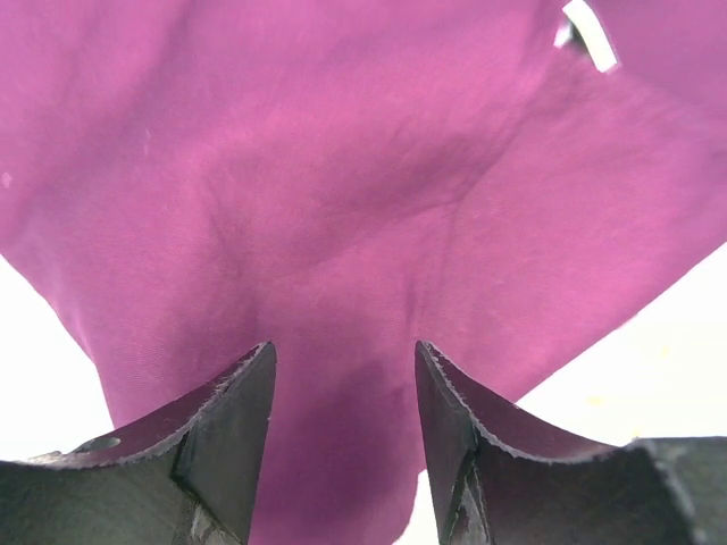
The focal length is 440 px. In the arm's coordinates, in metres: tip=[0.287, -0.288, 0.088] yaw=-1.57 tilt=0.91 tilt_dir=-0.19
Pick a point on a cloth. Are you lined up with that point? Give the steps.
Cloth: at (462, 209)
Going straight down, the gripper lands at: (319, 334)
Offset right in the picture ≈ 0.076 m
Offset up in the picture ≈ 0.064 m
Picture right, in the arm's axes = (cos(yaw), sin(yaw)) = (cos(-1.57), sin(-1.57)) = (0.001, -1.000)
Picture up, in the arm's axes = (-sin(yaw), cos(yaw)) = (1.000, 0.001)
Move = offset right × picture right + offset up × picture up = 0.076 × (0.001, -1.000) + 0.064 × (1.000, 0.001) = (0.064, -0.076) m
Goal = tip + move = (0.287, -0.288) + (0.064, -0.076) = (0.351, -0.364) m
Distance to move = √(0.064² + (-0.076)²) = 0.099 m
Lined up (within 0.02 m)? 0.099 ≥ 0.02, so no
